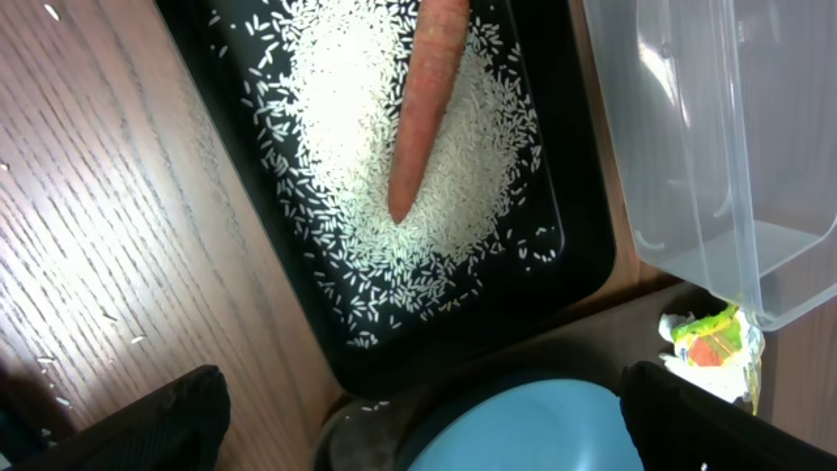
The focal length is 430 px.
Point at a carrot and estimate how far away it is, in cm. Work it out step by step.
Position in the image: (425, 106)
Endpoints: (401, 106), (442, 113)
Size in pixels = sqrt((442 - 401)^2 + (113 - 106)^2) = 42 px
True size ≈ 2.3 cm
Distance from the camera = focal length * true size / size in pixels = 430 * 2.3 / 42 = 23.5 cm
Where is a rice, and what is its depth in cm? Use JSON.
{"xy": [379, 183], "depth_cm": 25.0}
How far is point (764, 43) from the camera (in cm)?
30.8
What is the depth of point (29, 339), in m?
0.219
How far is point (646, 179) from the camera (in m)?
0.281
